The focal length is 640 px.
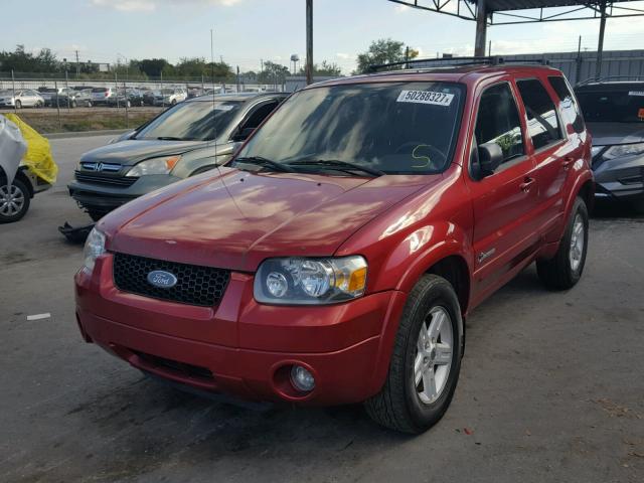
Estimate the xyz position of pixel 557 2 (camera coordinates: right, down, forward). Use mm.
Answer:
(7607, -7704, 20672)

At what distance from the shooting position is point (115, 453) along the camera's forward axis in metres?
3.09

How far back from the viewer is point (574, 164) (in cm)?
518

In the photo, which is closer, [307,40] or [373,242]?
[373,242]

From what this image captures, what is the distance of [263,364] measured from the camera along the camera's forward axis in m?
2.67

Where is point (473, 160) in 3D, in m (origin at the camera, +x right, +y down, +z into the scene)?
(0.88, -0.47, 3.72)

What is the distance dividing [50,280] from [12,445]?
121 inches

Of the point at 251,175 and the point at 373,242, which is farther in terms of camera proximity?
the point at 251,175

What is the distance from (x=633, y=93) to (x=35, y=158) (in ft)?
28.1

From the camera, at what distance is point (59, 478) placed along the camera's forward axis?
2898mm

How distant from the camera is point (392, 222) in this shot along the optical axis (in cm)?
295

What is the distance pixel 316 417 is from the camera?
3.42 m

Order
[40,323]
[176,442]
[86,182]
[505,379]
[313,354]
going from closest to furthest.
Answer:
[313,354], [176,442], [505,379], [40,323], [86,182]

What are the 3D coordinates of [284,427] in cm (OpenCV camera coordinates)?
(-20, 96, 333)

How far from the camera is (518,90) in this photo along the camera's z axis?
14.9 ft

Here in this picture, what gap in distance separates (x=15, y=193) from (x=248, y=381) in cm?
711

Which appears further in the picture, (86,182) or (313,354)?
(86,182)

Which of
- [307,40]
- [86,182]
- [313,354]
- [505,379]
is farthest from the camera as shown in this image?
[307,40]

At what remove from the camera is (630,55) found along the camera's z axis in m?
23.6

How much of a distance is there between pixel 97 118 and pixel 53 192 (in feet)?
67.9

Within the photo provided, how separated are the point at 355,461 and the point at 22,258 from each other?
17.1ft

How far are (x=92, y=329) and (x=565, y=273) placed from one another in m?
3.80

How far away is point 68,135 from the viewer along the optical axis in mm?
24594
